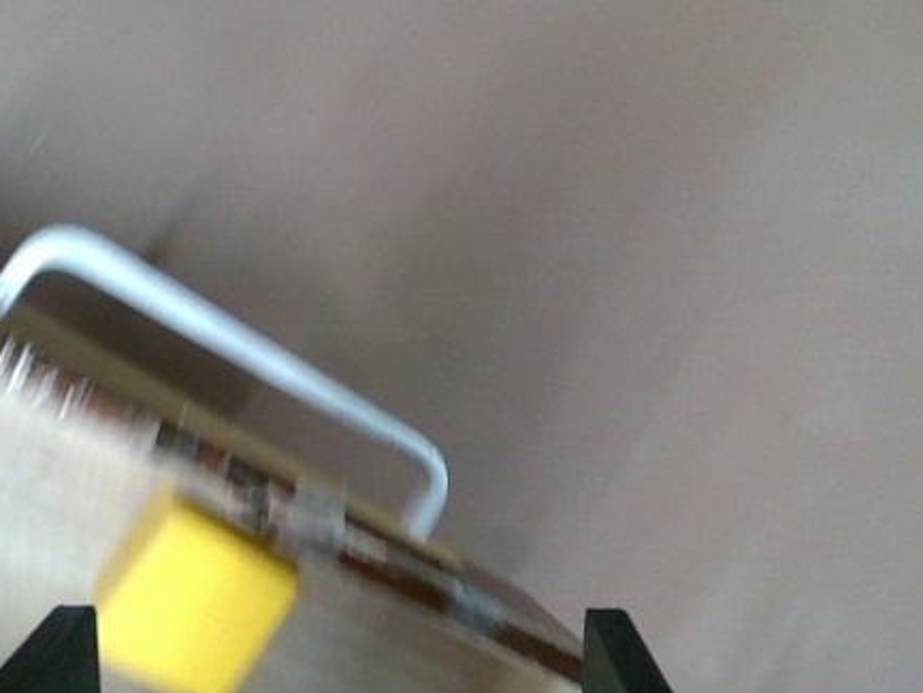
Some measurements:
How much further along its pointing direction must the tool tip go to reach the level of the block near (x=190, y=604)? 10.1 centimetres
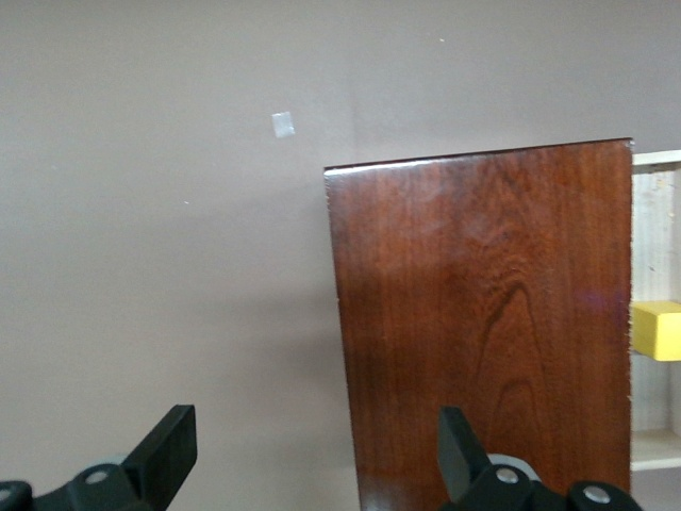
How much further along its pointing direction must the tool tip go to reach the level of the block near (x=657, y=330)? 25.6 centimetres
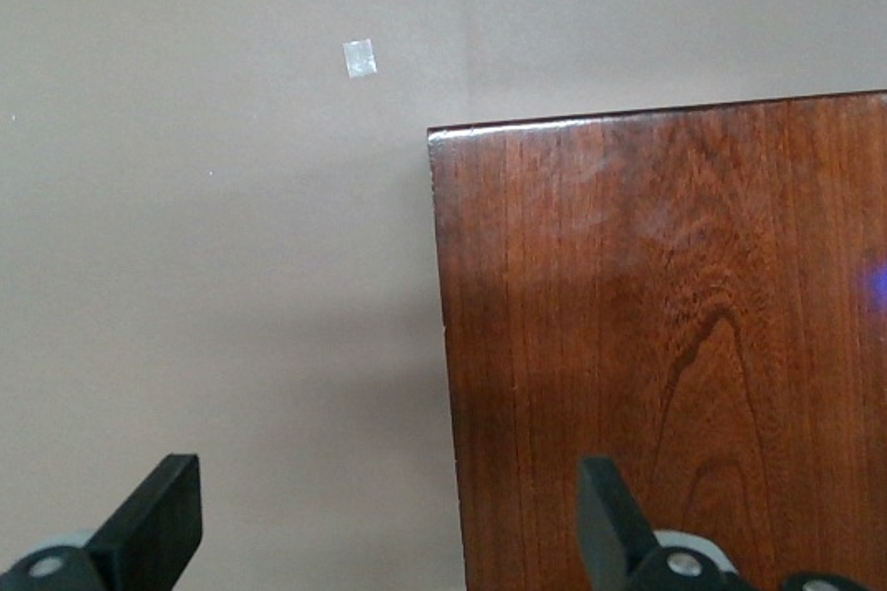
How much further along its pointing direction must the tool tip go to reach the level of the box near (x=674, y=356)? 19.7 centimetres
